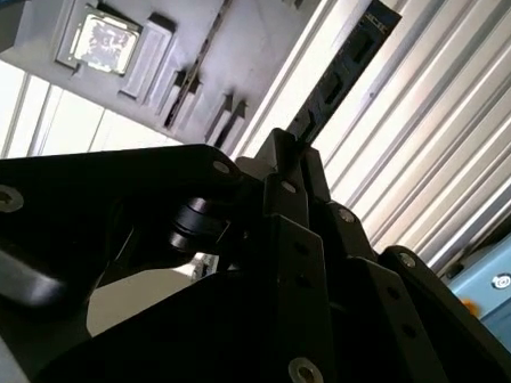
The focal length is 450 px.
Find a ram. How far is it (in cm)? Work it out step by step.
Pixel: (343, 75)
Opposite edges: (298, 136), (388, 7)
Apparent size = √((388 − 298)² + (136 − 7)²) = 157 px
True size ≈ 4.8 cm
Depth = focal length × true size / apparent size = 450 × 4.8 / 157 = 13.8 cm
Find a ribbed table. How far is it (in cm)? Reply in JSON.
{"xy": [497, 75], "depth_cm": 31.2}
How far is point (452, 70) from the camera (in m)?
0.31
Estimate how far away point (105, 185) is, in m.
0.09
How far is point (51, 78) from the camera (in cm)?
30.1
